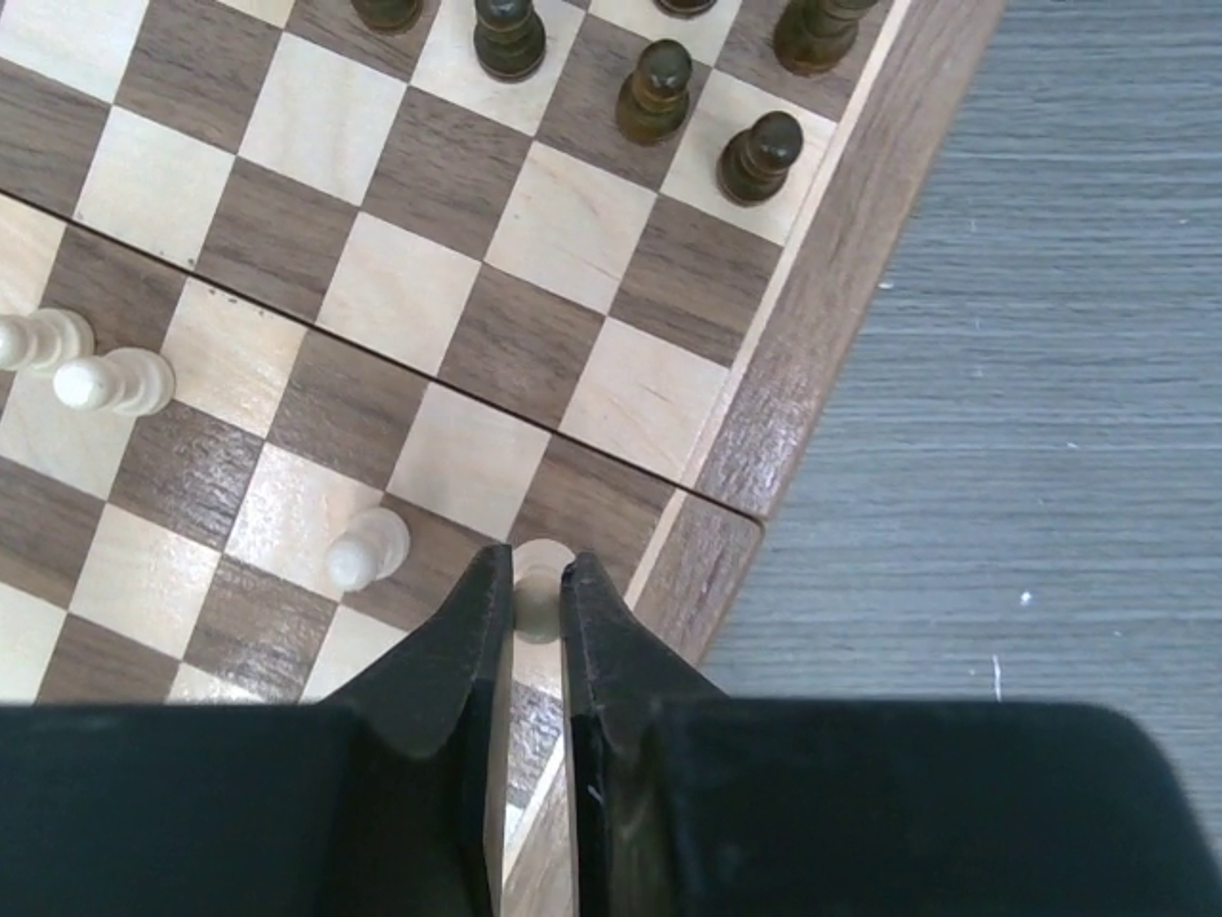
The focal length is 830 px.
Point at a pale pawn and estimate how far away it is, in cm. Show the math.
Pixel: (119, 383)
Edges: (54, 382), (174, 382)
Span in pixels = 174 - 54 = 120 px
True span ≈ 2.7 cm
Depth = focal length * true span / span in pixels = 830 * 2.7 / 120 = 18.7 cm
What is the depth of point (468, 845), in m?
0.075
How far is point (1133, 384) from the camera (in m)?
0.211
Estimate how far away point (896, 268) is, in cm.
21.0
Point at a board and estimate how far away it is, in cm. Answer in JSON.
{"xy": [463, 300], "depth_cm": 18.9}
